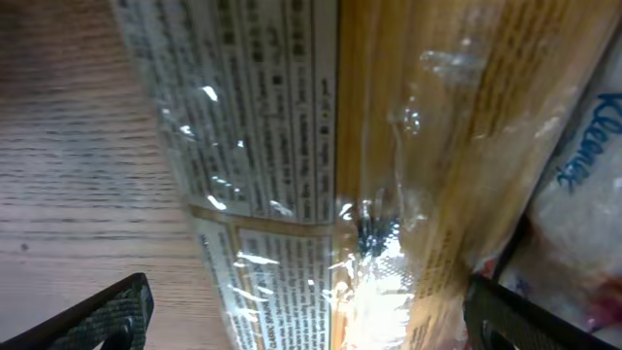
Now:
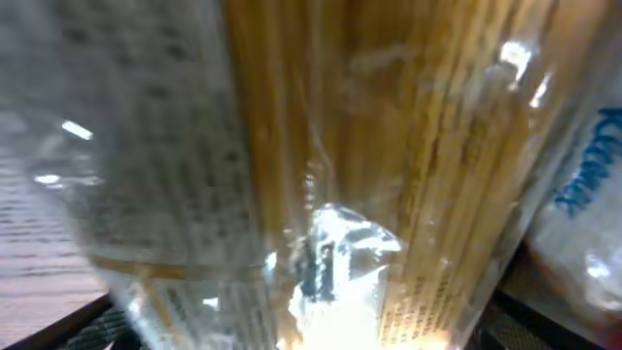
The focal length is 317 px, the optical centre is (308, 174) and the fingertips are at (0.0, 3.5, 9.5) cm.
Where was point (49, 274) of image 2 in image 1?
[118, 238]
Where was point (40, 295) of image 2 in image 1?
[107, 257]
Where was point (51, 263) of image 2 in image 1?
[120, 228]
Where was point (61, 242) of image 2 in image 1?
[133, 209]
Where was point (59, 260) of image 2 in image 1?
[129, 225]
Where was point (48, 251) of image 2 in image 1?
[121, 217]
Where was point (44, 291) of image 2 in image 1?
[111, 254]
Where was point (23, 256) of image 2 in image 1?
[100, 220]
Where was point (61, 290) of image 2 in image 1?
[126, 253]
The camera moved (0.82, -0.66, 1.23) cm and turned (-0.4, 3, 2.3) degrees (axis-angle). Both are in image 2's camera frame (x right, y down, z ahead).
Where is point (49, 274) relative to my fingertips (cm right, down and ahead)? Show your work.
Same point in image 1: (118, 238)
Lens distortion: small
Corrected for the turn = (118, 238) rotated by (0.4, -3, -2.3) degrees = (98, 246)
Shift in x = 98 - 49 = 49 px
Pixels from centre = 98 - 308 = -210 px
Depth = (focal length * move right - pixels from centre * move ahead) / shift = (317 * 0.82 - (-210) * 1.23) / 49 = (259.94 - (-258.3)) / 49 = 518.24 / 49 = 10.6 cm
Right of the camera ≈ -8.8 cm
Down from the camera ≈ 3.4 cm
Offset = (right, down, depth) - fingertips = (-8.8, 3.4, 10.6) - (0.0, 3.5, 9.5) = (-8.8, -0.1, 1.1) cm
Would closing now pinch that exact spot? no
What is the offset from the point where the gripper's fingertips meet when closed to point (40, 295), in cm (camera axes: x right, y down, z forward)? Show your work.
Same point in image 1: (107, 257)
Lens distortion: small
Corrected for the turn = (107, 257) rotated by (0.4, -3, -2.3) degrees = (87, 266)
Shift in x = 87 - 40 = 47 px
Pixels from centre = 87 - 308 = -221 px
Depth = (focal length * move right - pixels from centre * move ahead) / shift = (317 * 0.82 - (-221) * 1.23) / 47 = (259.94 - (-271.83)) / 47 = 531.77 / 47 = 11.3 cm
Right of the camera ≈ -9.7 cm
Down from the camera ≈ 4.4 cm
Offset = (right, down, depth) - fingertips = (-9.7, 4.4, 11.3) - (0.0, 3.5, 9.5) = (-9.7, 0.9, 1.8) cm
Would closing now pinch that exact spot? no
